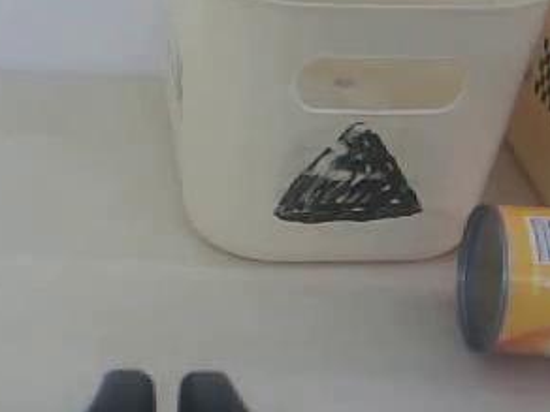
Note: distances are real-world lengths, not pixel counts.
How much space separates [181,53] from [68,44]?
0.249 meters

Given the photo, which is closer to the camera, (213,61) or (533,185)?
(213,61)

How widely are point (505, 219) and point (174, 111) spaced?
22.2cm

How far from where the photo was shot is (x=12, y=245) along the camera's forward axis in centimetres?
48.1

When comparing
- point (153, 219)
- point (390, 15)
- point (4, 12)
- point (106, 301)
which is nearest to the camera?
point (390, 15)

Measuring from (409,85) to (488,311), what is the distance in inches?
5.68

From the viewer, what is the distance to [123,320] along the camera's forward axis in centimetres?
43.6

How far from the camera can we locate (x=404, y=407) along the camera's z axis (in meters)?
0.406

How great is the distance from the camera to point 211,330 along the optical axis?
0.437 m

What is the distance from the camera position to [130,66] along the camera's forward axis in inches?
27.43

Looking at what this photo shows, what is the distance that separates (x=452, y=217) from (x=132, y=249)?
16.9 centimetres

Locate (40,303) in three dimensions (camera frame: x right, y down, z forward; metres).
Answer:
(-0.114, 0.048, 0.441)

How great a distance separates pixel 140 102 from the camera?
654 millimetres

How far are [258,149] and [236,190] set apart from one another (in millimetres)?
29

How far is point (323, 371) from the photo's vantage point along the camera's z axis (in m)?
0.420

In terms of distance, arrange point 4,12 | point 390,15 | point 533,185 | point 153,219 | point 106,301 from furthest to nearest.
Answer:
point 4,12
point 533,185
point 153,219
point 106,301
point 390,15

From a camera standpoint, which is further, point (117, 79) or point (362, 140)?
point (117, 79)

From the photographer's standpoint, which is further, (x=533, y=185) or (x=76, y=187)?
(x=533, y=185)

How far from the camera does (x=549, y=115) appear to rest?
0.587 meters

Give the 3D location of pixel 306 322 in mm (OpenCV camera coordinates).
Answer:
(15, 57, 451)

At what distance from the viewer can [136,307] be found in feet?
1.464

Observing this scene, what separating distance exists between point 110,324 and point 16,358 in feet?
0.159

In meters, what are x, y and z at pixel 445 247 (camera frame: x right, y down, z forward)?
(0.090, 0.022, 0.509)
